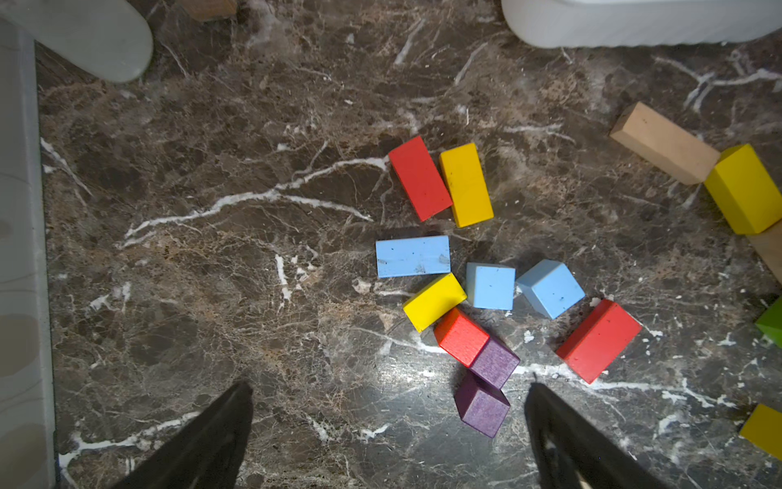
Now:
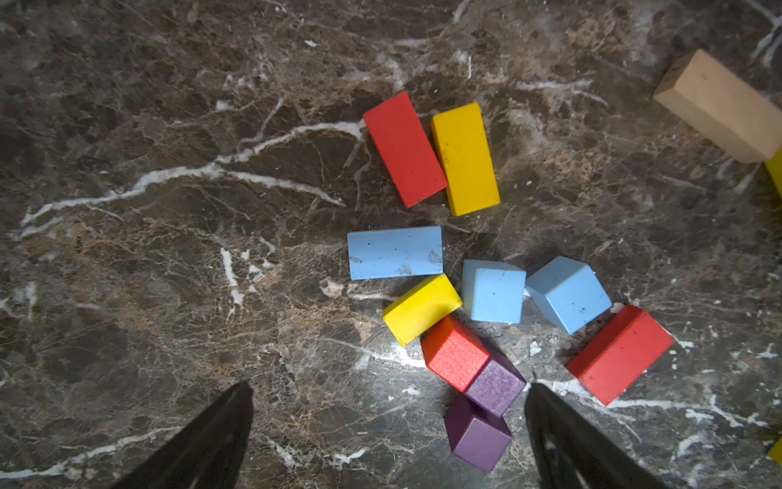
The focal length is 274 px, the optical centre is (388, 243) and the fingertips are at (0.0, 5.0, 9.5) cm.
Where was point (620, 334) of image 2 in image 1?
[597, 322]
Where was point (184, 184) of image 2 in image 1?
[250, 205]
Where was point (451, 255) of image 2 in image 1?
[457, 259]
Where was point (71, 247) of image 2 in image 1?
[160, 254]
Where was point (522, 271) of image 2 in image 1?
[512, 268]
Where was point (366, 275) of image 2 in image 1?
[389, 274]
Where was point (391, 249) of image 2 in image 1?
[409, 253]
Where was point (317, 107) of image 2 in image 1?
[352, 147]
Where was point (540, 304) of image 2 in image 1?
[530, 298]
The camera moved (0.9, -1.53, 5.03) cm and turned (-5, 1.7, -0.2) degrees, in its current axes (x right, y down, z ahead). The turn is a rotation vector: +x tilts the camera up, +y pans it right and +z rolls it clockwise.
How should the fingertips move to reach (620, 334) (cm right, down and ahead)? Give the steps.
Match in image 1: (597, 322)
Lens distortion: small
With the camera's turn undone = (597, 322) rotated by (5, -1.7, 0.2) degrees = (580, 296)
Parallax in x = 580 − 620 = -40 px
Pixels from centre = 580 − 388 = 192 px
Depth = (focal length × move right − pixels from centre × move ahead) ÷ parallax = (274 × 0.9 − 192 × 5.03) ÷ (-40) = (246.6 − 965.76) ÷ (-40) = -719.16 ÷ (-40) = 18.0 cm
Right of the camera ≈ 15.3 cm
Down from the camera ≈ 5.6 cm
Offset = (right, down, depth) − fingertips = (15.3, 5.6, 18.0) − (0.0, 5.0, 9.5) = (15.3, 0.6, 8.5) cm
Is that point where the fingertips would close? no
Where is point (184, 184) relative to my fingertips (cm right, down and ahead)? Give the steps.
Match in image 1: (250, 205)
Lens distortion: small
With the camera's turn undone = (250, 205) rotated by (5, -1.7, 0.2) degrees = (237, 179)
Parallax in x = 237 − 184 = 53 px
Pixels from centre = 237 − 388 = -151 px
Depth = (focal length × move right − pixels from centre × move ahead) ÷ parallax = (274 × 0.9 − (-151) × 5.03) ÷ 53 = (246.6 − (-759.53)) ÷ 53 = 1006.13 ÷ 53 = 19.0 cm
Right of the camera ≈ -14.1 cm
Down from the camera ≈ -3.8 cm
Offset = (right, down, depth) − fingertips = (-14.1, -3.8, 19.0) − (0.0, 5.0, 9.5) = (-14.1, -8.8, 9.5) cm
Is that point where the fingertips would close? no
